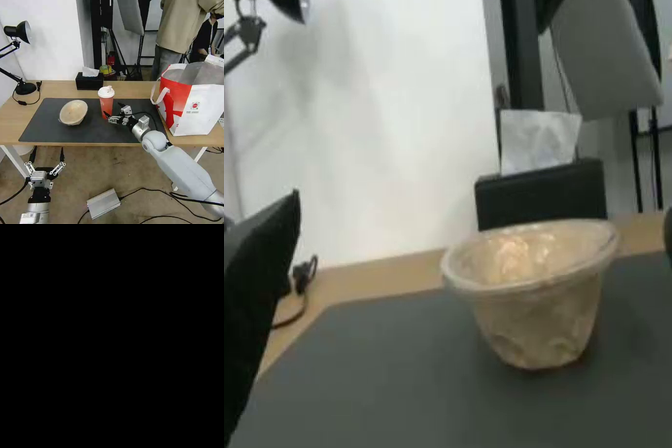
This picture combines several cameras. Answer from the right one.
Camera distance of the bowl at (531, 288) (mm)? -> 312 mm
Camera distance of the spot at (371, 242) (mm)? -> 933 mm
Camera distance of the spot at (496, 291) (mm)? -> 319 mm
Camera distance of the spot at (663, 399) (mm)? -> 311 mm
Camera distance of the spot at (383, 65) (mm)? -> 901 mm
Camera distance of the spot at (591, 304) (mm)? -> 357 mm
